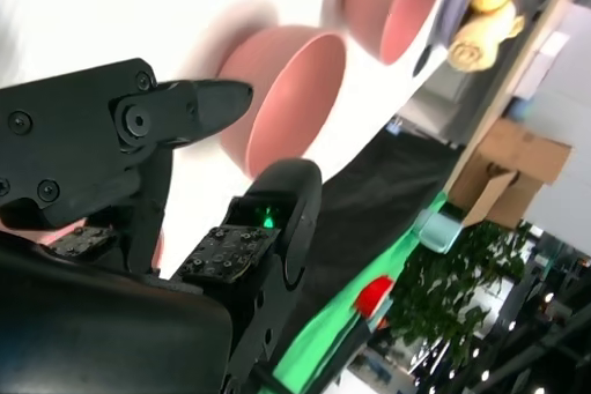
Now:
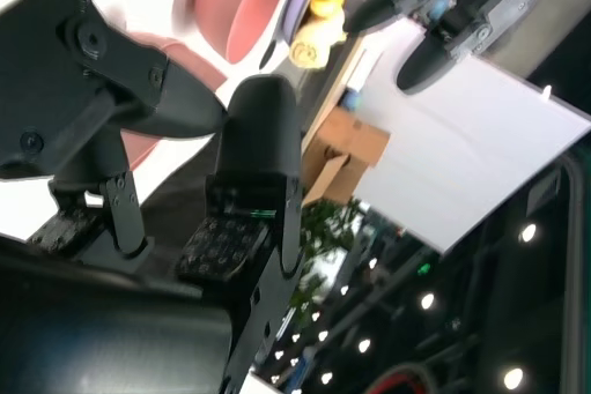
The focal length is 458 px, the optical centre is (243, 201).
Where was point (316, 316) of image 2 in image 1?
[476, 353]
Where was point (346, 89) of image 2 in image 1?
[512, 98]
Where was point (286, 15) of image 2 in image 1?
[444, 13]
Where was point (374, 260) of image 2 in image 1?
[550, 294]
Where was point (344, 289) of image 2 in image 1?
[510, 325]
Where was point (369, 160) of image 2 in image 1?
[544, 177]
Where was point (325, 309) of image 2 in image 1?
[487, 346]
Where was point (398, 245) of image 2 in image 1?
[583, 279]
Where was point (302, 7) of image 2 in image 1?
[463, 3]
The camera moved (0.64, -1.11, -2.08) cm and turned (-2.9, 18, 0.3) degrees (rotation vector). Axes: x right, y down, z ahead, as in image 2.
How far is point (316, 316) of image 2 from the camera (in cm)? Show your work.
In image 1: (476, 353)
Lens distortion: small
Corrected for the turn = (476, 353) rotated by (2.9, -18, -0.3) degrees = (314, 313)
Disparity in y = 313 - 316 = -3 px, too small to triangulate
Depth by eye ≈ 523.1 cm
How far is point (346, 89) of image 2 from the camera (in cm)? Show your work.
In image 1: (512, 98)
Lens distortion: small
Corrected for the turn = (512, 98) rotated by (2.9, -18, -0.3) degrees = (345, 86)
Disparity in y = 86 - 89 = -3 px, too small to triangulate
Depth by eye ≈ 204.5 cm
